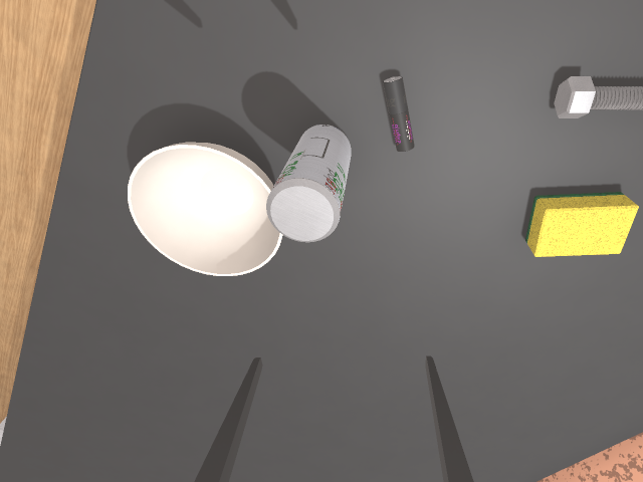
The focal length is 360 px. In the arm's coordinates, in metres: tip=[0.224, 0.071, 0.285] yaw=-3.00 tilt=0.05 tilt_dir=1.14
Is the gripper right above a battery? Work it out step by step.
Battery: at (399, 113)
Spot straight below the gripper: (365, 141)
Gap right in the image ≈ 0.032 m
Gap up in the image ≈ 0.032 m
Image right, in the arm's axes = (cos(yaw), sin(yaw)) = (cos(-3.00), sin(-3.00)) = (-0.990, -0.141)
Image up, in the arm's axes = (-sin(yaw), cos(yaw)) = (0.141, -0.990)
Move = gap right · image right + gap up · image up = 0.032 · (-0.990, -0.141) + 0.032 · (0.141, -0.990) = (-0.027, -0.036) m
New position = tip + move = (0.224, 0.071) + (-0.027, -0.036) = (0.197, 0.035) m
Distance to move = √((-0.027)² + (-0.036)²) = 0.045 m
Lined up (within 0.02 m)? 0.045 ≥ 0.02, so no
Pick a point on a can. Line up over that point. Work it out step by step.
Can: at (311, 186)
Spot straight below the gripper: (365, 141)
Gap right in the image ≈ -0.033 m
Gap up in the image ≈ 0.013 m (as if seen from straight overhead; perspective puts the point's pixel below the landing spot)
Image right, in the arm's axes = (cos(yaw), sin(yaw)) = (cos(-3.00), sin(-3.00)) = (-0.990, -0.141)
Image up, in the arm's axes = (-sin(yaw), cos(yaw)) = (0.141, -0.990)
Move = gap right · image right + gap up · image up = -0.033 · (-0.990, -0.141) + 0.013 · (0.141, -0.990) = (0.035, -0.008) m
New position = tip + move = (0.224, 0.071) + (0.035, -0.008) = (0.259, 0.063) m
Distance to move = √(0.035² + (-0.008)²) = 0.036 m
Lined up already (within 0.02 m)? 0.036 ≥ 0.02, so no
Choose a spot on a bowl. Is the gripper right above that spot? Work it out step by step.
Bowl: at (204, 208)
Spot straight below the gripper: (365, 141)
Gap right in the image ≈ -0.181 m
Gap up in the image ≈ -0.076 m
Image right, in the arm's axes = (cos(yaw), sin(yaw)) = (cos(-3.00), sin(-3.00)) = (-0.990, -0.141)
Image up, in the arm's axes = (-sin(yaw), cos(yaw)) = (0.141, -0.990)
Move = gap right · image right + gap up · image up = -0.181 · (-0.990, -0.141) + (-0.076) · (0.141, -0.990) = (0.168, 0.101) m
New position = tip + move = (0.224, 0.071) + (0.168, 0.101) = (0.392, 0.172) m
Distance to move = √(0.168² + 0.101²) = 0.196 m
Lined up (within 0.02 m)? 0.196 ≥ 0.02, so no
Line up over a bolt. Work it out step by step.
Bolt: at (589, 96)
Spot straight below the gripper: (365, 141)
Gap right in the image ≈ 0.192 m
Gap up in the image ≈ 0.051 m
Image right, in the arm's axes = (cos(yaw), sin(yaw)) = (cos(-3.00), sin(-3.00)) = (-0.990, -0.141)
Image up, in the arm's axes = (-sin(yaw), cos(yaw)) = (0.141, -0.990)
Move = gap right · image right + gap up · image up = 0.192 · (-0.990, -0.141) + 0.051 · (0.141, -0.990) = (-0.183, -0.078) m
New position = tip + move = (0.224, 0.071) + (-0.183, -0.078) = (0.041, -0.007) m
Distance to move = √((-0.183)² + (-0.078)²) = 0.199 m
Lined up already (within 0.02 m)? 0.199 ≥ 0.02, so no
